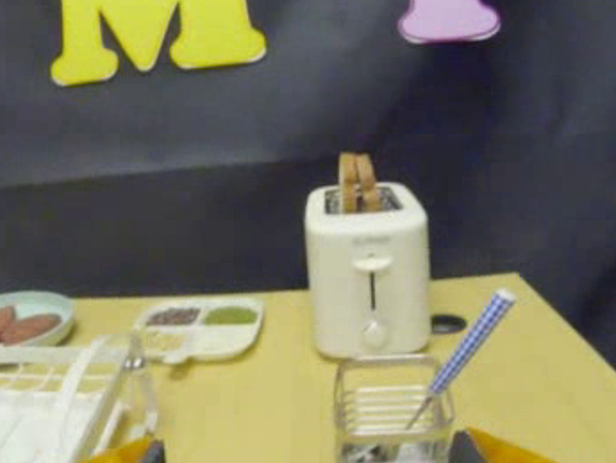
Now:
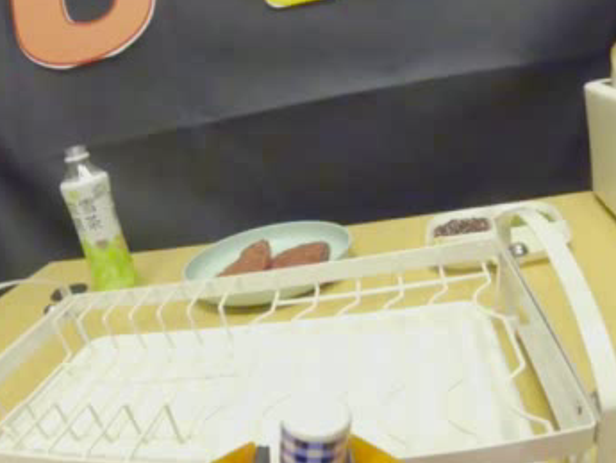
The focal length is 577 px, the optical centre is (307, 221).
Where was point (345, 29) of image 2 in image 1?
[119, 111]
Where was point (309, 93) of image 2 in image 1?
[72, 170]
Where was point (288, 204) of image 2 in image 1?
[57, 269]
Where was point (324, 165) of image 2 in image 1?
[78, 237]
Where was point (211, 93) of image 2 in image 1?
out of view
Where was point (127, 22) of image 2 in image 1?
out of view
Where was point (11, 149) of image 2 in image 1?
out of view
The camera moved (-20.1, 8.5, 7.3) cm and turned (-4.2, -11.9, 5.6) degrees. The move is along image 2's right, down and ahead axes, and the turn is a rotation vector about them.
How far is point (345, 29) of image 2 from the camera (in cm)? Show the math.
Same point in image 1: (119, 111)
Lens distortion: too large to triangulate
Estimated depth ≈ 79.9 cm
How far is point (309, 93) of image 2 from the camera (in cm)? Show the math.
Same point in image 1: (72, 170)
Lens distortion: too large to triangulate
Estimated depth ≈ 82.9 cm
